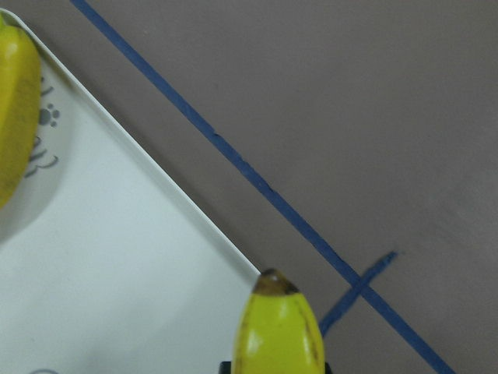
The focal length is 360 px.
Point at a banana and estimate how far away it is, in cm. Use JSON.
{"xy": [277, 338], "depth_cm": 13.5}
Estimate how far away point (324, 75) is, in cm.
31.9
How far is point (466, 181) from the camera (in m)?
0.299
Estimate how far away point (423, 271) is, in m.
0.282
